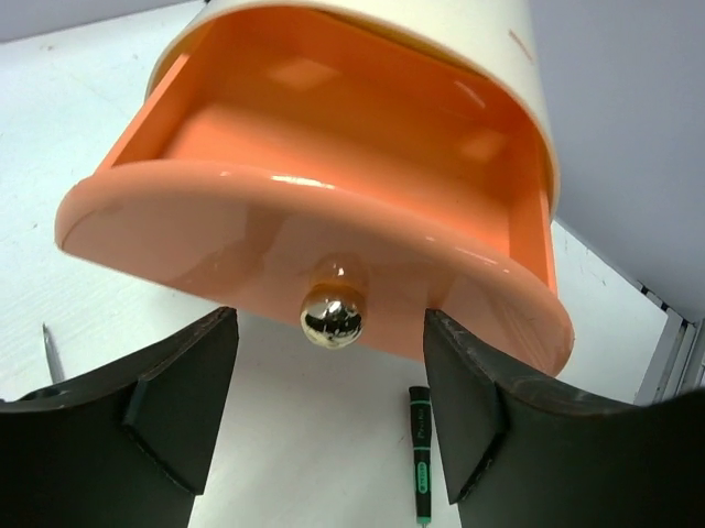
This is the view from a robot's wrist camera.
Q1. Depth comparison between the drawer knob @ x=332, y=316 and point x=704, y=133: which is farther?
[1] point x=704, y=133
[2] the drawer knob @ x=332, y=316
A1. [1]

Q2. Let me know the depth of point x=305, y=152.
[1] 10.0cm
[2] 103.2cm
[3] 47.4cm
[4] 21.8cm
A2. [4]

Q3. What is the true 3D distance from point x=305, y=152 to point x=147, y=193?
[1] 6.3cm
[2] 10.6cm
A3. [2]

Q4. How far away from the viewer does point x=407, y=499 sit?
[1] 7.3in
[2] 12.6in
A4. [2]

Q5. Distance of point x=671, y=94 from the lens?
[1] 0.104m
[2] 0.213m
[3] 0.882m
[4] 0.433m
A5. [4]

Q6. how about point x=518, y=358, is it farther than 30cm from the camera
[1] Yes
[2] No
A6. [2]

